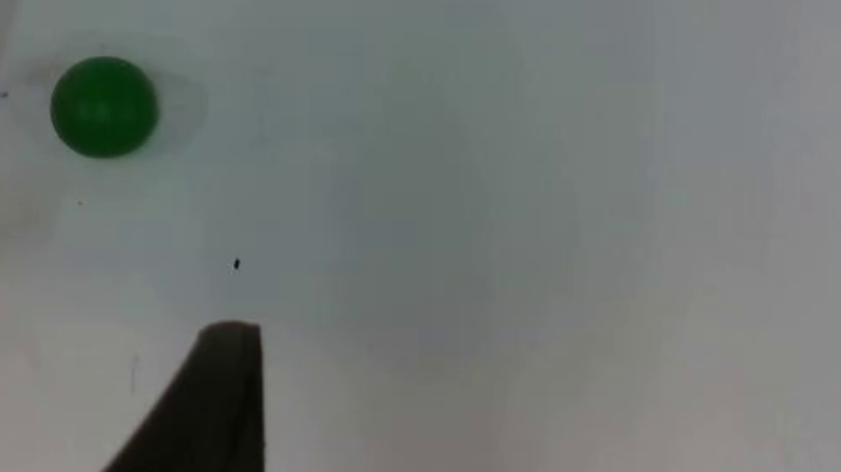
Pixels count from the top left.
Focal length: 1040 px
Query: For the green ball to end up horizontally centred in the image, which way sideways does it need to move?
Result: Right.
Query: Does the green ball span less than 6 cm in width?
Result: Yes.
